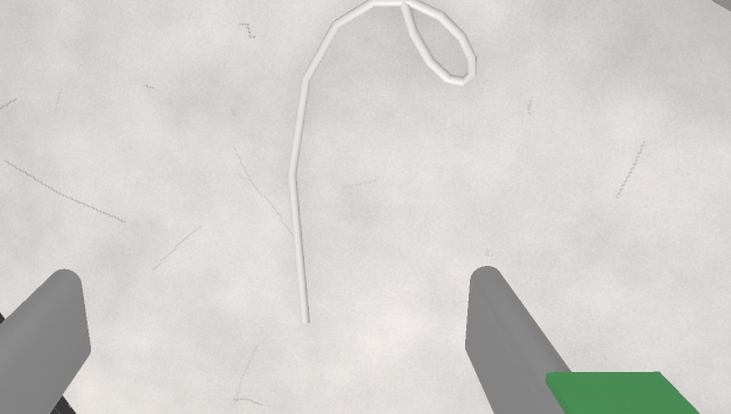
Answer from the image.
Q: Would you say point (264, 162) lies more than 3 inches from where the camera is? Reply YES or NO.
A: YES
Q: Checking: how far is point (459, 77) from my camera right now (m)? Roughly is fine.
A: about 0.19 meters
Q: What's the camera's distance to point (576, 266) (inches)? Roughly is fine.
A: about 8 inches
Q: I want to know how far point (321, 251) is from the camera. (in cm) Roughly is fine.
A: about 21 centimeters
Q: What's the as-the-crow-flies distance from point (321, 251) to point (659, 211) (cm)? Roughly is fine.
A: about 12 centimeters
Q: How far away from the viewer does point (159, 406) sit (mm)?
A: about 222 millimeters
